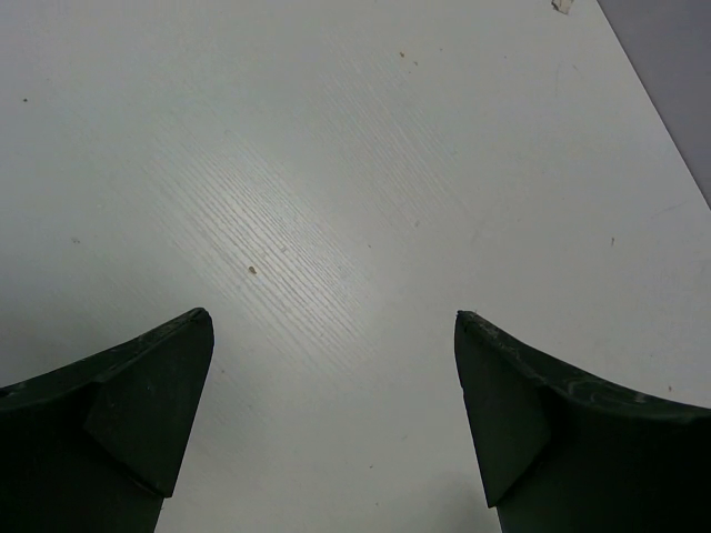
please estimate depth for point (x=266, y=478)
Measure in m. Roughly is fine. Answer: about 0.34 metres
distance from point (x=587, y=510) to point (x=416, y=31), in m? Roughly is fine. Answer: about 0.41 metres
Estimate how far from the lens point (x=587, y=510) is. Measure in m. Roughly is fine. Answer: about 0.07 metres
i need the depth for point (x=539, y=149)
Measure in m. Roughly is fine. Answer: about 0.45 metres
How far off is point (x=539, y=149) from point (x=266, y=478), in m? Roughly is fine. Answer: about 0.40 metres
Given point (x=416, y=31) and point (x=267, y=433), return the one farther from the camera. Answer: point (x=416, y=31)
